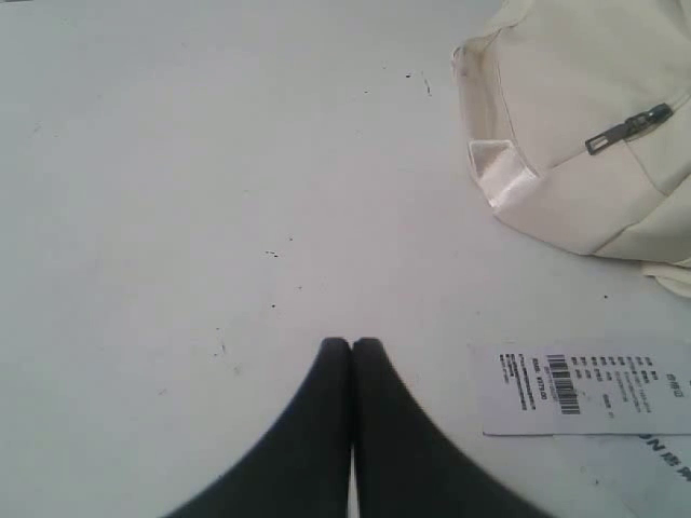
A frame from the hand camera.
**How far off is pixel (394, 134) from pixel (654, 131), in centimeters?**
The distance is about 18.8 cm.

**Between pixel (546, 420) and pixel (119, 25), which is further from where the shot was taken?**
It would be pixel (119, 25).

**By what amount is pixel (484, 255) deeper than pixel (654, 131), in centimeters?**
Pixel (484, 255) sits 4.9 cm further back.

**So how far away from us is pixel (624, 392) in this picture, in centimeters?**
I'd say 24.4 cm.

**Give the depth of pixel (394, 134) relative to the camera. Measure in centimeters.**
Close to 41.0 cm.

